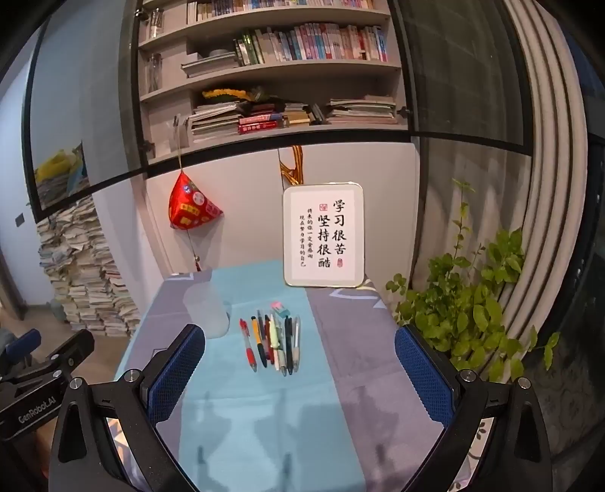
how far the surface at (x=365, y=404) from the surface at (x=187, y=254) about 0.832 meters
Who is nearer to the camera, the surface at (x=290, y=228) or the surface at (x=345, y=429)? the surface at (x=345, y=429)
For the surface at (x=328, y=77) and the surface at (x=223, y=345), whose distance to the camera is larger? the surface at (x=328, y=77)
The surface at (x=254, y=346): how much farther than the surface at (x=365, y=404)? about 0.126 meters
Looking at this photo, what's the depth of the surface at (x=187, y=254)? about 0.861 meters
Distance of the surface at (x=290, y=228) relative to the surface at (x=345, y=429)? about 0.431 meters
How far from the surface at (x=254, y=346) is the surface at (x=328, y=77)? about 1.037 meters
